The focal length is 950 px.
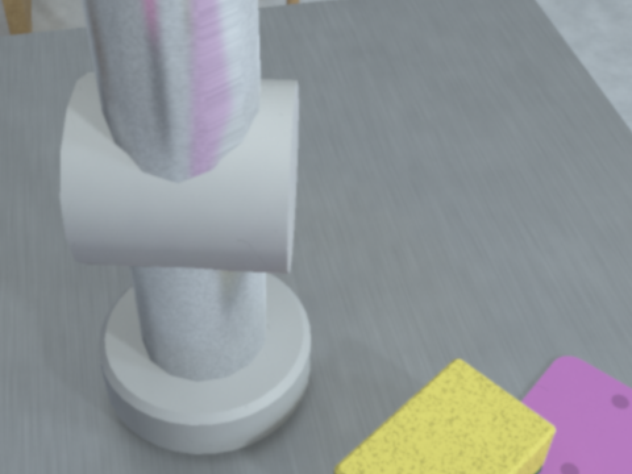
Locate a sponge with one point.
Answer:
(441, 465)

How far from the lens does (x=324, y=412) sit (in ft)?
1.71

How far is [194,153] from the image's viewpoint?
0.38 meters

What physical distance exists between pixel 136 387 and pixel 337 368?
0.391 feet

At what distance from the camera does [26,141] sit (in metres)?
0.68

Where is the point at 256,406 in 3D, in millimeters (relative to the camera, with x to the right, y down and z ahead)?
(-31, 86, 482)

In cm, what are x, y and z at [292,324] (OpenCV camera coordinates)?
(-1.3, 4.8, 51.8)

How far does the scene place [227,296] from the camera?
45.0 cm

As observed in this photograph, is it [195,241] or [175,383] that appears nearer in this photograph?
[195,241]

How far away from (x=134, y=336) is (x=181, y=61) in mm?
207

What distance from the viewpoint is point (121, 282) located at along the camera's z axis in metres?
0.58

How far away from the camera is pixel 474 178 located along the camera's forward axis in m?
0.66

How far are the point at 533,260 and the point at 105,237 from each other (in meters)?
0.31

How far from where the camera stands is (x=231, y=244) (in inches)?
15.78

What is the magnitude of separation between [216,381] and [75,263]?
0.510 feet

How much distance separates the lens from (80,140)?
39.1cm
